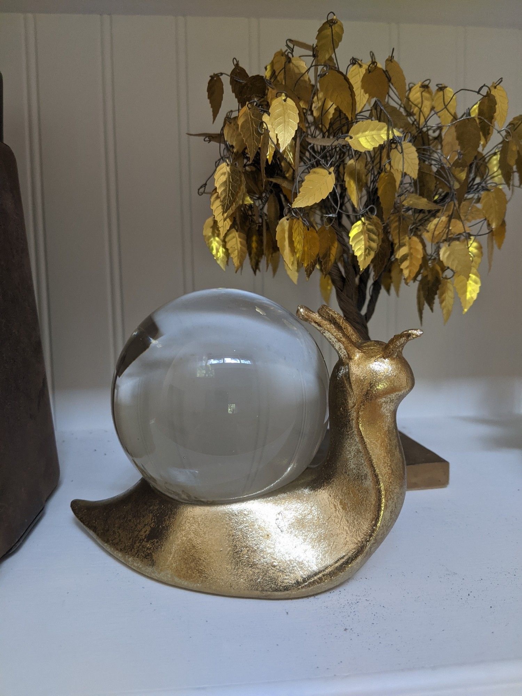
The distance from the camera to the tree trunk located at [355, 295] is 0.360m.
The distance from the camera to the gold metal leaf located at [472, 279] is 0.332m.
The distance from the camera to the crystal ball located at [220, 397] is 0.258m.
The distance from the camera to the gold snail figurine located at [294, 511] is 0.269m.
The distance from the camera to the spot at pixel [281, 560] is 0.262m.
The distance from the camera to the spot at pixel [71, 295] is 0.430m.
